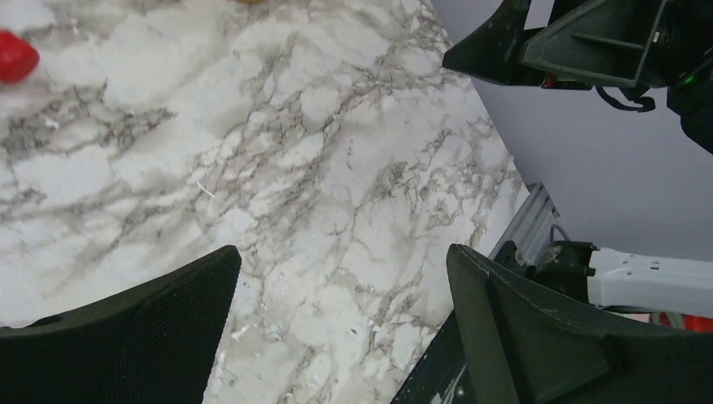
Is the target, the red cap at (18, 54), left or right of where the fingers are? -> left
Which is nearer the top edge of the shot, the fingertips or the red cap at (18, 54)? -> the red cap at (18, 54)
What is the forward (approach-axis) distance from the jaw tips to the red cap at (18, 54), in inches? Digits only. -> 5.9
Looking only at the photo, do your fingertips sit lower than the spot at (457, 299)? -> no
